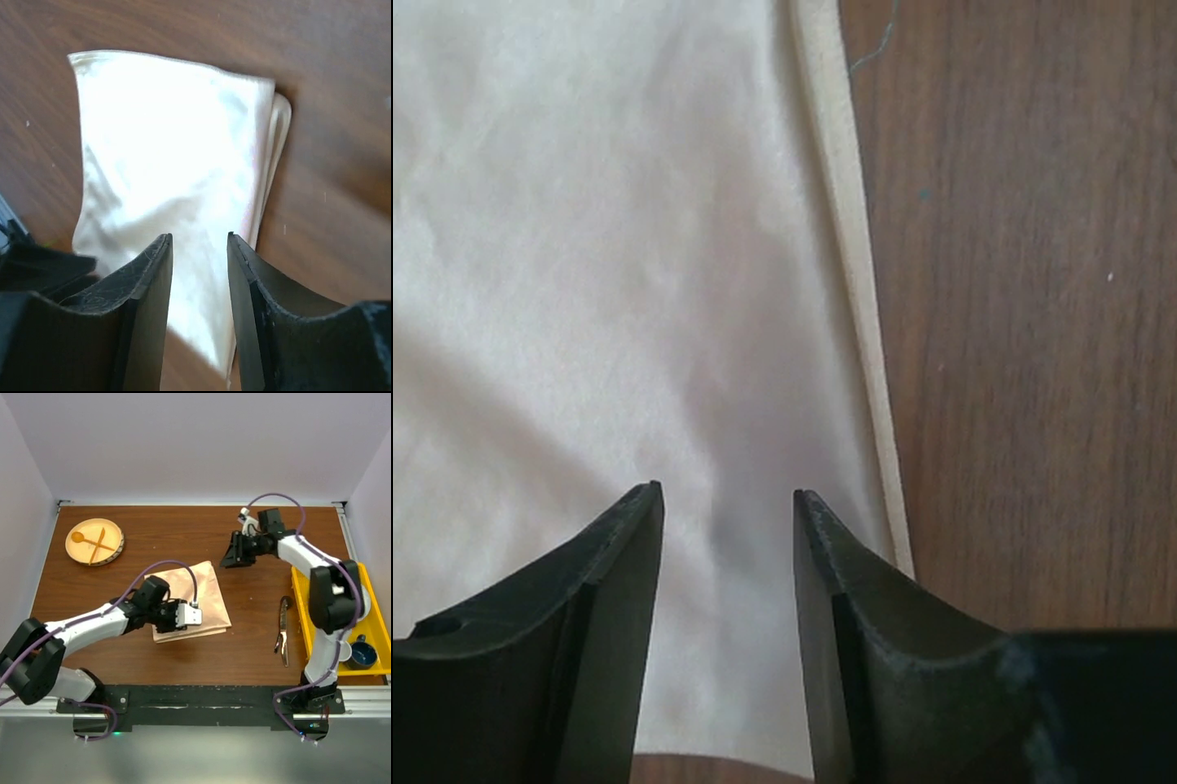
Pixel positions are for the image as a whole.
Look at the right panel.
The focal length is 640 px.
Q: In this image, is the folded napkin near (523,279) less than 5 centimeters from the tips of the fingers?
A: No.
